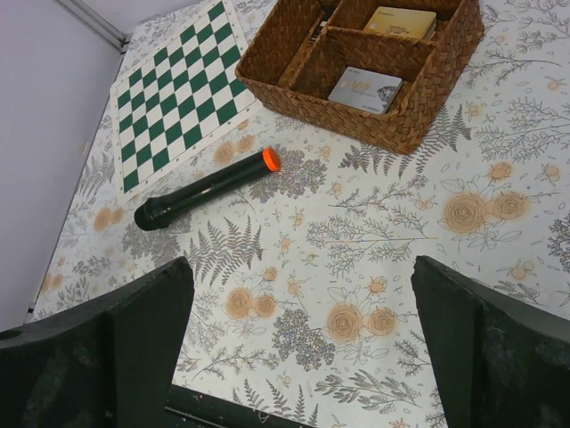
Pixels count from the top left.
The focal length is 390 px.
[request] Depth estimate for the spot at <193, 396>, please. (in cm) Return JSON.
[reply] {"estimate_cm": 48.3}
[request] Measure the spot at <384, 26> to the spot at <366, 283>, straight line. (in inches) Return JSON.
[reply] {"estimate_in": 13.1}
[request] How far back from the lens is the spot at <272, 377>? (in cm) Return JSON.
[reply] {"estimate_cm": 43.6}
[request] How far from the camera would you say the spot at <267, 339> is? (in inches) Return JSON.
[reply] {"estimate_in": 17.9}
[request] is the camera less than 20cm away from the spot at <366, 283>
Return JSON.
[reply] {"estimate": false}
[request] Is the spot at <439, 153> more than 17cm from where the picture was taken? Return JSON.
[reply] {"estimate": true}
